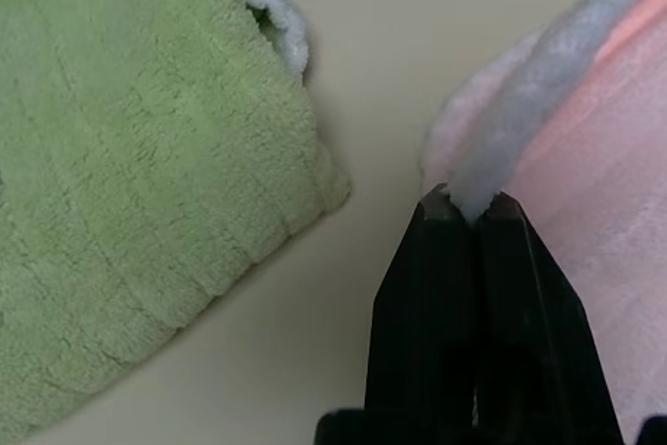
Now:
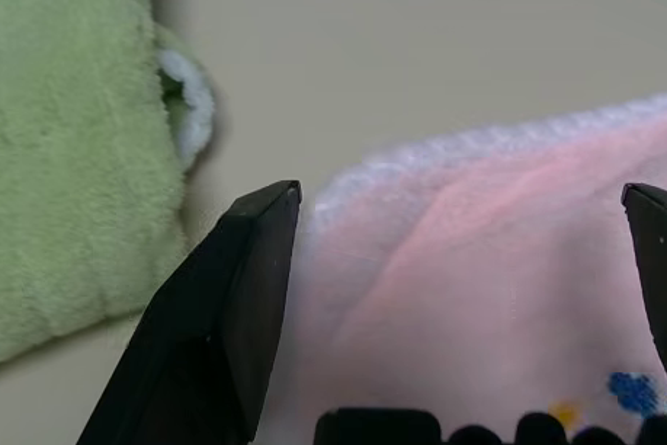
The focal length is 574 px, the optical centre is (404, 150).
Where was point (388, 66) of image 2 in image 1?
out of view
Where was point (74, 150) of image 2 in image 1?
[211, 103]
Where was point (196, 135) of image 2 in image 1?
[297, 55]
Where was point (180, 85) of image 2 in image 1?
[266, 11]
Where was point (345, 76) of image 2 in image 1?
out of view
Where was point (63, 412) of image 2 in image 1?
[285, 319]
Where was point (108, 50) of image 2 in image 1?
[197, 0]
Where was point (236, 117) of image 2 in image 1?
[318, 26]
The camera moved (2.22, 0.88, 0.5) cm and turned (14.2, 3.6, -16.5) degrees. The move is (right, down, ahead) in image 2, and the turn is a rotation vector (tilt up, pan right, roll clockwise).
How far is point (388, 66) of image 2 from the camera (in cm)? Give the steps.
Same point in image 1: out of view, so can't triangulate
Estimated depth ≈ 21.2 cm
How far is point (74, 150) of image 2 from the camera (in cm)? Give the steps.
Same point in image 1: (211, 103)
Lens distortion: small
Without the rotation = (211, 103) rotated by (-14.2, -3.6, 16.5) degrees = (172, 185)
Shift in x = 172 − 74 = 98 px
Pixels from centre = 172 − 404 = -232 px
Depth = (focal length × move right − pixels from centre × move ahead) ÷ shift = (574 × 2.22 − (-232) × 0.5) ÷ 98 = (1274.28 − (-116)) ÷ 98 = 1390.28 ÷ 98 = 14.2 cm
